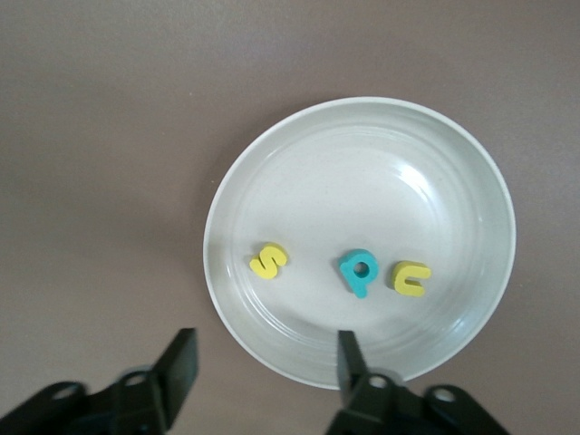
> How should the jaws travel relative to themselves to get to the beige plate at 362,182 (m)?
Approximately 0.057 m to the right, 0.075 m up and 0.075 m forward.
